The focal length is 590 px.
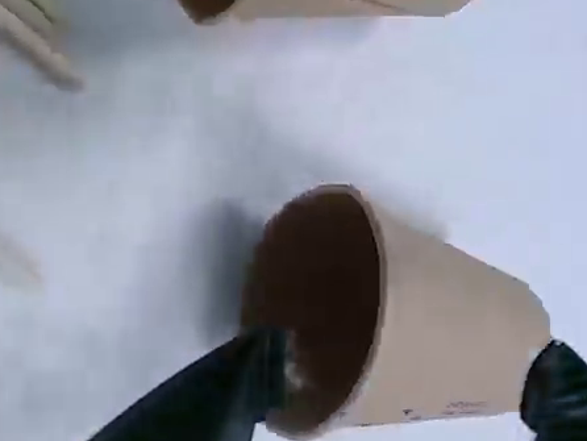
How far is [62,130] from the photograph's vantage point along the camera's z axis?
17.9cm

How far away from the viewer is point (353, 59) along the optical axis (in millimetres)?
215

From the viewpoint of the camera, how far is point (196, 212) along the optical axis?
0.195m

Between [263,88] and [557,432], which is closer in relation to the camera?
[557,432]

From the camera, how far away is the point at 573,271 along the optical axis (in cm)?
26.2

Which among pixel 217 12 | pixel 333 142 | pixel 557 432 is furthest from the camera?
pixel 333 142

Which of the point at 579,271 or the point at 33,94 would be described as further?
the point at 579,271

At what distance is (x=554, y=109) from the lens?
0.833 ft

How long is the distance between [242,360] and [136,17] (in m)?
0.118

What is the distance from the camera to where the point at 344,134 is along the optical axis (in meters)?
0.214

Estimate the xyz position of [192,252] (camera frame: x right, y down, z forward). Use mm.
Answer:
(-33, 10, 195)

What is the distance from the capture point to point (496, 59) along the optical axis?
0.789 feet

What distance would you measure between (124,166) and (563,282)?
193 mm

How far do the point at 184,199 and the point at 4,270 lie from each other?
0.056 m

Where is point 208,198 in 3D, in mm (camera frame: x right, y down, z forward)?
(-28, -7, 196)

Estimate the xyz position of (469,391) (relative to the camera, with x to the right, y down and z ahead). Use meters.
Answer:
(0.051, 0.049, 0.168)

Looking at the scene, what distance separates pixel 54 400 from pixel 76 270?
4.0cm

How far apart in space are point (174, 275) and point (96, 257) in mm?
24

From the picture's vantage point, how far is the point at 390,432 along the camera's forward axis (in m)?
0.229

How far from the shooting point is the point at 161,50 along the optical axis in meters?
0.189

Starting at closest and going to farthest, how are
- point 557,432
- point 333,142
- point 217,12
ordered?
point 557,432 < point 217,12 < point 333,142

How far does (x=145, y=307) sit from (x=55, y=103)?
67 millimetres
